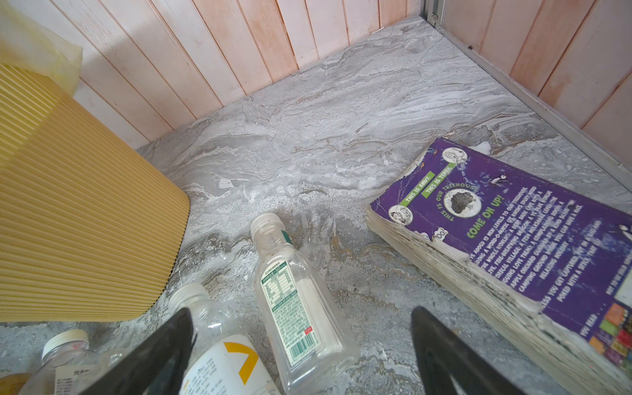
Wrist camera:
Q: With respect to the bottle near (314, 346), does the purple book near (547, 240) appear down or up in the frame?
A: Up.
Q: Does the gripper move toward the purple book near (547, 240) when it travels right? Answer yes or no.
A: Yes.
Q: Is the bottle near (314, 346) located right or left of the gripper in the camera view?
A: Right.
